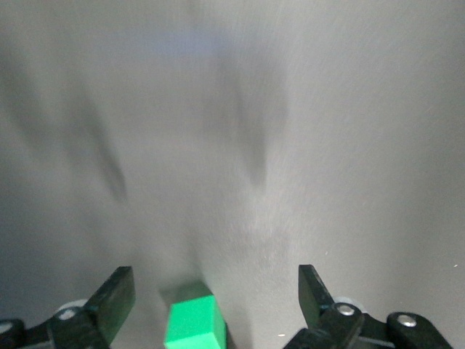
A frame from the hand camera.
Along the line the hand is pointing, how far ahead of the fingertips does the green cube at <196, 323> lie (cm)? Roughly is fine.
Approx. 4 cm

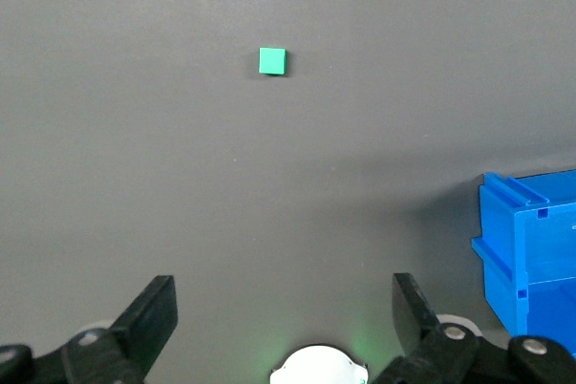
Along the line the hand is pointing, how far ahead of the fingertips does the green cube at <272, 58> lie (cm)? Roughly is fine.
Approx. 40 cm

